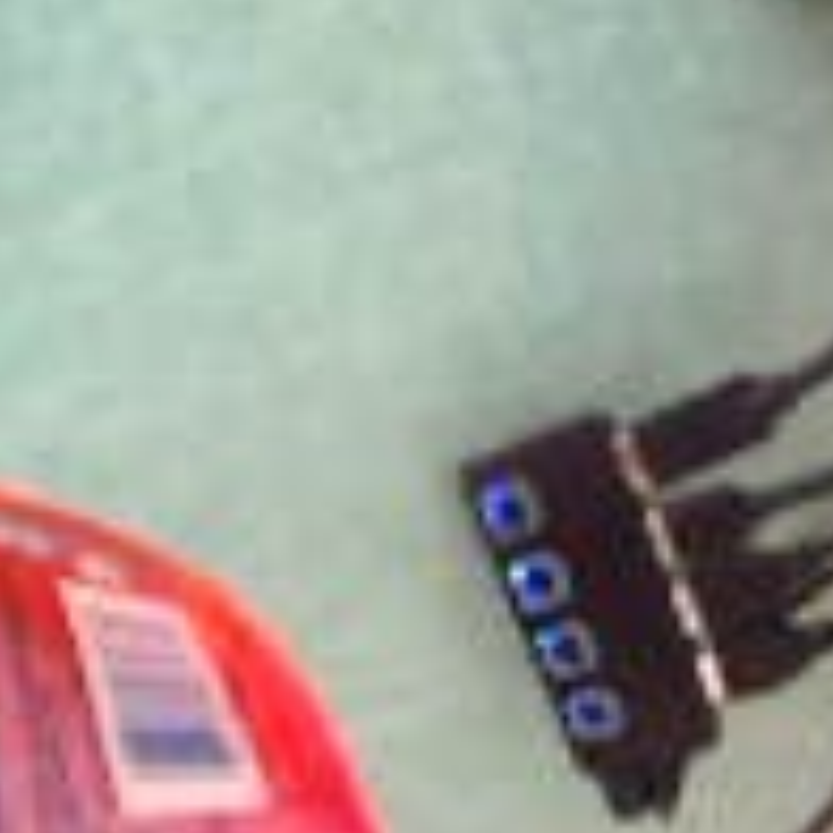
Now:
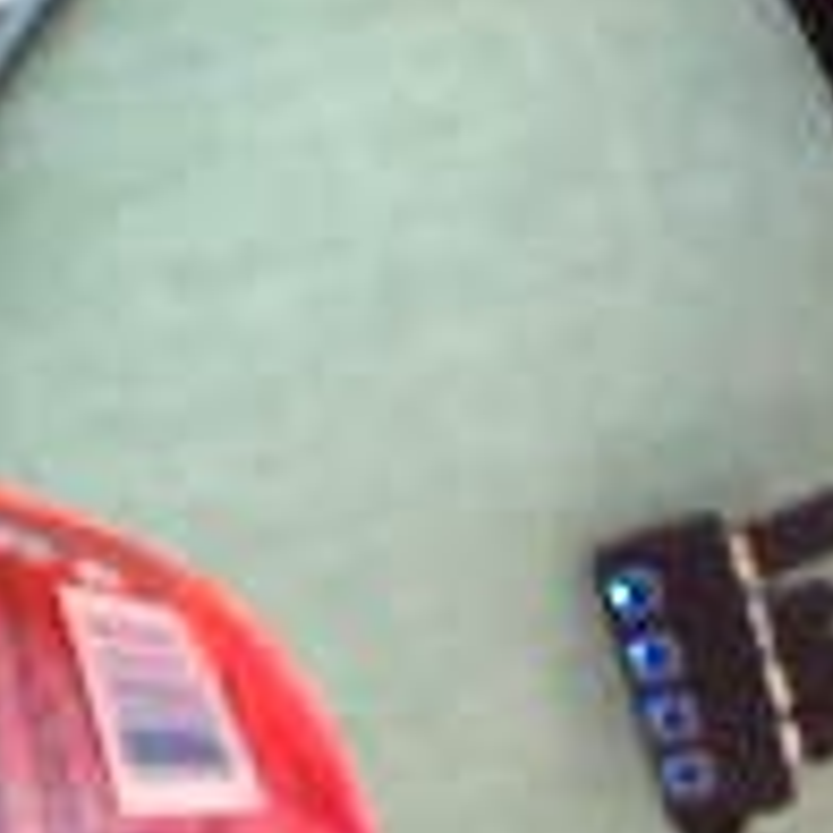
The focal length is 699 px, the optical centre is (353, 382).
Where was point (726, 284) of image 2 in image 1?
[604, 152]
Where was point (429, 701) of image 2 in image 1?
[305, 641]
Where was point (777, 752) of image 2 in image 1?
[697, 686]
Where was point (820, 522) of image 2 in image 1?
[724, 418]
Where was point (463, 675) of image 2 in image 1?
[338, 612]
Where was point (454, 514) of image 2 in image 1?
[302, 435]
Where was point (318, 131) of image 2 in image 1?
[121, 41]
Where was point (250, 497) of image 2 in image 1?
[87, 434]
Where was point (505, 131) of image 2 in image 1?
[323, 10]
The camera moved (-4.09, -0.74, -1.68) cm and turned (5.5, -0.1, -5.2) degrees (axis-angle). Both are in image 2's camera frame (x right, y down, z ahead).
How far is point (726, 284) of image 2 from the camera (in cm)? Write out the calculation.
Match in image 1: (604, 152)
Lens distortion: too large to triangulate
Estimated depth ≈ 18.3 cm
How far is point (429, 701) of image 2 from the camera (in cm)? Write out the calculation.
Match in image 1: (305, 641)
Lens distortion: too large to triangulate
Estimated depth ≈ 18.6 cm
